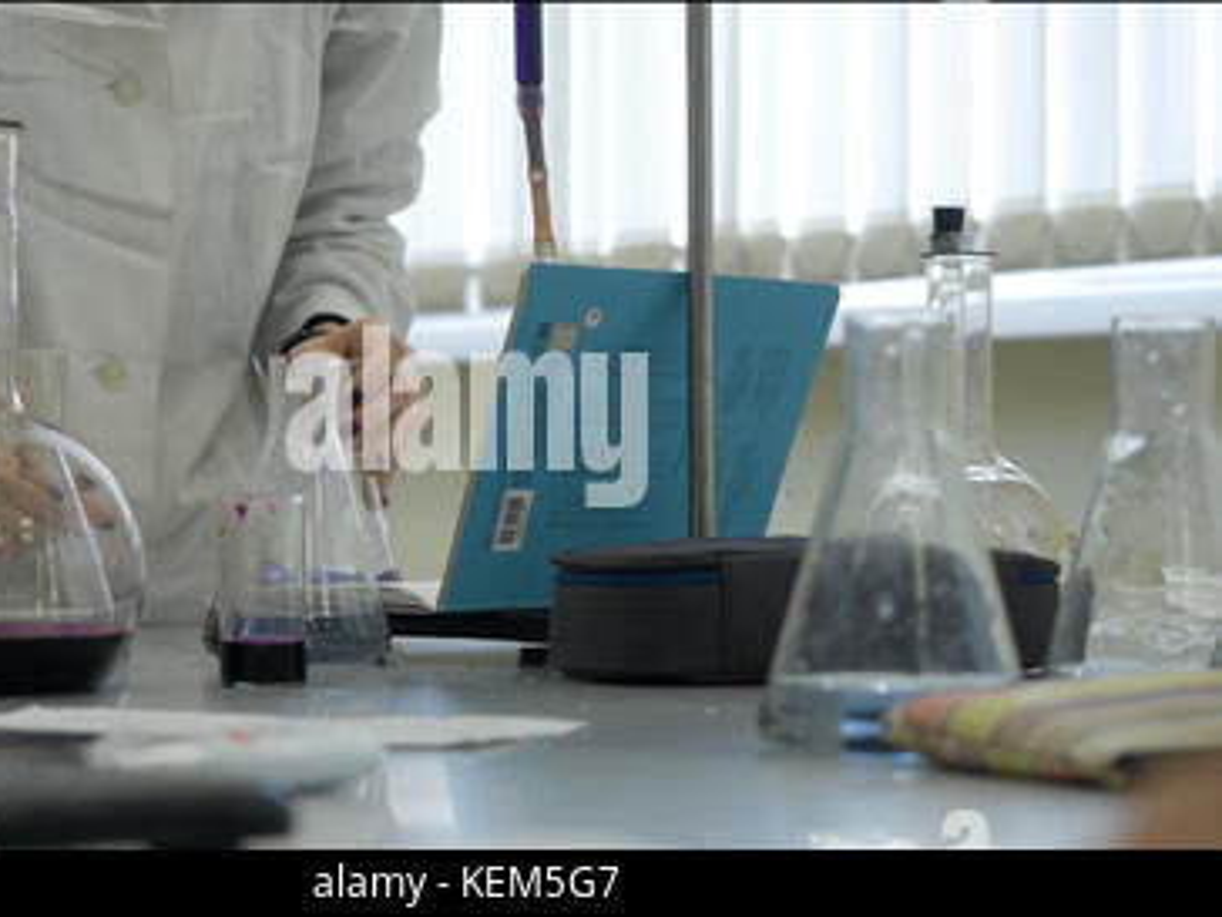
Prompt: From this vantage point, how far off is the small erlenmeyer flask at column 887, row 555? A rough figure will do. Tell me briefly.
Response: It's roughly 39 in from the lens.

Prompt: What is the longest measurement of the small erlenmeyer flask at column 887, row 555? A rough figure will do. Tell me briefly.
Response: It comes to about 6 in.

